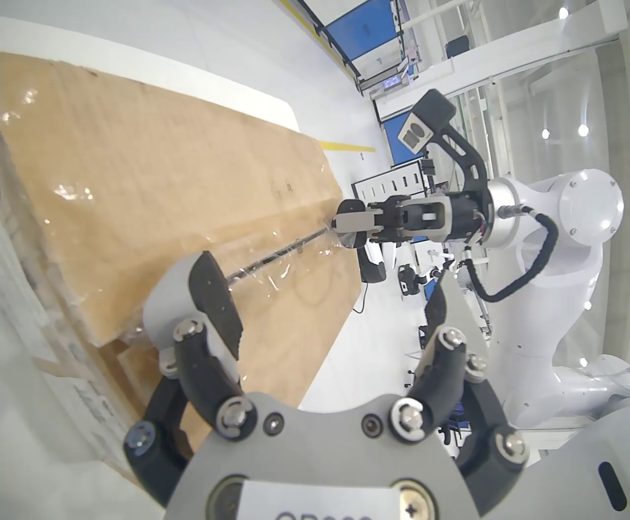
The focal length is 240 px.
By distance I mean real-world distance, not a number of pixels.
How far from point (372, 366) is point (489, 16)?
7.682 metres

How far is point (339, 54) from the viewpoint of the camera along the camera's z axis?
3754 millimetres

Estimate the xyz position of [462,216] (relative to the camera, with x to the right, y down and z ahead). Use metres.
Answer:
(0.141, -0.043, 0.233)

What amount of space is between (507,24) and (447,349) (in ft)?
26.538

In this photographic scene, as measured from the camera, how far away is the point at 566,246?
0.230 m

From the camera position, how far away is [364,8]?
2777 millimetres

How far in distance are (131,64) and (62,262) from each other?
0.340m

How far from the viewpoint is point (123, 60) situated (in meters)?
0.256

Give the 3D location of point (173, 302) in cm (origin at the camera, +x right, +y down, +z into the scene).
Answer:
(-5.2, 1.5, 8.1)

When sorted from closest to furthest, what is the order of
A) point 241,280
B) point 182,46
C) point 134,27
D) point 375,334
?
point 241,280
point 134,27
point 182,46
point 375,334

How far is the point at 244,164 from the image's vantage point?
0.579ft

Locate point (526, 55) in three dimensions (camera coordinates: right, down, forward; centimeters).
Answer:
(437.6, -436.4, 441.8)

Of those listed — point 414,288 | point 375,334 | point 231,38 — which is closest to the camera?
point 231,38

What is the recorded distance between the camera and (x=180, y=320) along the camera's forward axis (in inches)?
3.17

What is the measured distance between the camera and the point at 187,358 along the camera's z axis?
0.072 meters

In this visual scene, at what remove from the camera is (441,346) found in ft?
0.248

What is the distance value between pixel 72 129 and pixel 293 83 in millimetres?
2572

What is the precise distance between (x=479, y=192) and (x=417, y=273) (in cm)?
533.1

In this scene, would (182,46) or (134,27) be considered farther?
(182,46)

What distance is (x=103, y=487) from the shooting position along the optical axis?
17.9 cm

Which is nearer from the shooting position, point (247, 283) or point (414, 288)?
point (247, 283)

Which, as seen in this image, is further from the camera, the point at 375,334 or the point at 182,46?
the point at 375,334
